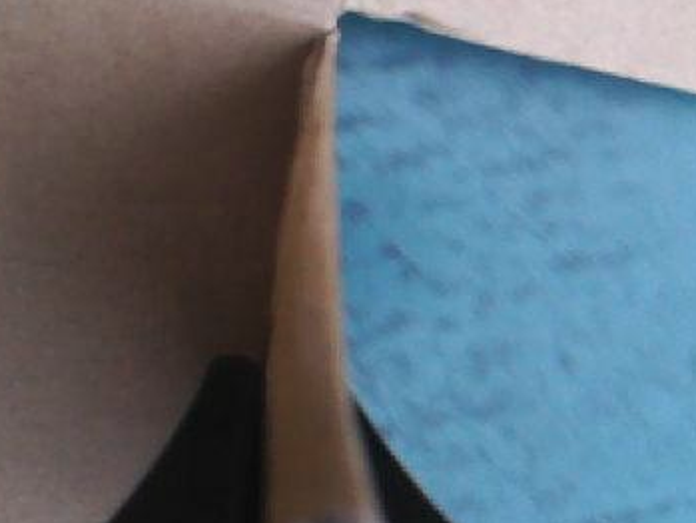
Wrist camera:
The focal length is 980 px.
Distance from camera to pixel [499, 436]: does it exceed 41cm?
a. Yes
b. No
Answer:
b
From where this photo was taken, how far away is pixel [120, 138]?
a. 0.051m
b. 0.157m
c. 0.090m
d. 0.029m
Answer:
b
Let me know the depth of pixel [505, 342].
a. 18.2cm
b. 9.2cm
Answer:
a
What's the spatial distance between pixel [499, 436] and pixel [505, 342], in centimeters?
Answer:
1.8cm
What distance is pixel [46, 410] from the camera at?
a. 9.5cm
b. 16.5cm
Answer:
b
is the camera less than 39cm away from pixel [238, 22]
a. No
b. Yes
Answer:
b
